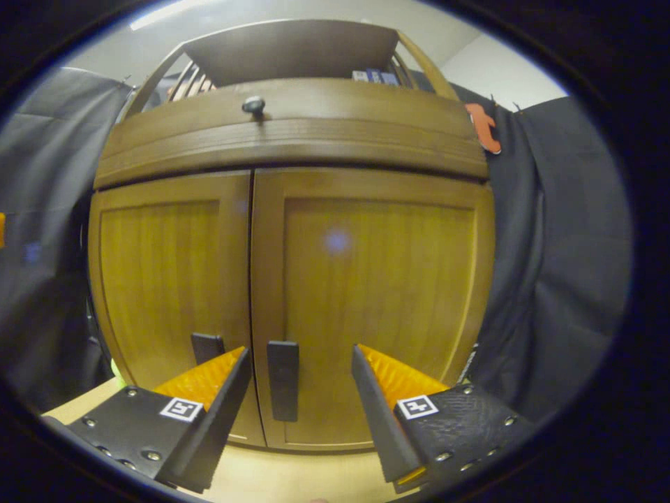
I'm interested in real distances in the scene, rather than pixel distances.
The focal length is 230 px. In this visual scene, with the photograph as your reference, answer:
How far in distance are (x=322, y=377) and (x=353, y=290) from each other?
0.12m

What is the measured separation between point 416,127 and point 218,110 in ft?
0.68

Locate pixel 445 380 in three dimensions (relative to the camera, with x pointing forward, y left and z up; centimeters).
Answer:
(23.3, -16.2, -19.6)

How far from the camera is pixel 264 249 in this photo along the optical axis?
0.19 meters

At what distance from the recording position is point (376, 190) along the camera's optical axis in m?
0.20

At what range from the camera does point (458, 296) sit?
8.58 inches

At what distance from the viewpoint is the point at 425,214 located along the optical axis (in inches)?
8.09

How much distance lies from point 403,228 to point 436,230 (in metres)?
0.04

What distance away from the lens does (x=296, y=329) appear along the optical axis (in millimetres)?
204

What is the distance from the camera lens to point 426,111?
0.626 ft

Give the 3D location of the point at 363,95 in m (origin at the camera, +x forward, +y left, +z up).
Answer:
(0.182, -0.038, 0.187)

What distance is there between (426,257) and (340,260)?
0.09 m

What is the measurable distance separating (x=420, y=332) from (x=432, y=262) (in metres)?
0.09

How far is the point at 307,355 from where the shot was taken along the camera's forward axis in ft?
0.68

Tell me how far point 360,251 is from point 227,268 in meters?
0.13

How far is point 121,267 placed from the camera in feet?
0.57

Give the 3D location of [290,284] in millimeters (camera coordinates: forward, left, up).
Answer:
(199, 40, -35)

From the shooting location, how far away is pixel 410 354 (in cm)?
22.0
